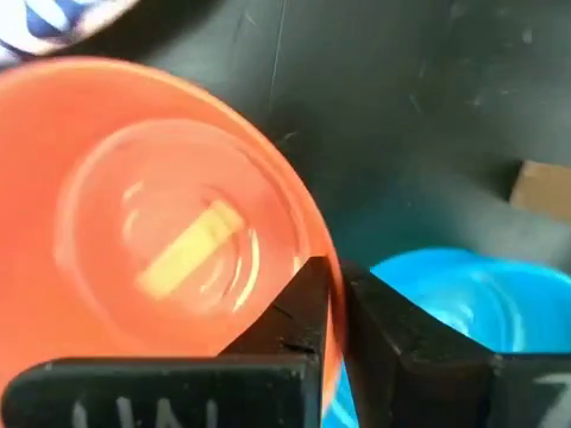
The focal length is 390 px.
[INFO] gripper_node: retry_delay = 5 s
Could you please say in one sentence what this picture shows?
A black gripper is holding the rim of an orange bowl-like container with a yellow block inside, over a dark surface with a blue container nearby.
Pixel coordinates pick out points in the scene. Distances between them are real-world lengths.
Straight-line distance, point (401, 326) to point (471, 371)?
around 3.0 cm
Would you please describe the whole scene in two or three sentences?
The view looks down on a dark surface, where black gripper jaws are at the rim of a large orange container with a yellow rectangular piece inside. A shiny blue container sits at the lower right, with a brown block-like object at the right edge. Part of a blue and white patterned item is visible in the top left corner.
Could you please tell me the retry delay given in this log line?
The retry delay is 5 s.
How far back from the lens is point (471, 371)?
around 3.7 cm
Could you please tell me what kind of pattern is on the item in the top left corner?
A blue and white pattern.
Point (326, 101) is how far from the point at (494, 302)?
around 11.0 cm
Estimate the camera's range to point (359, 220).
around 15.7 cm
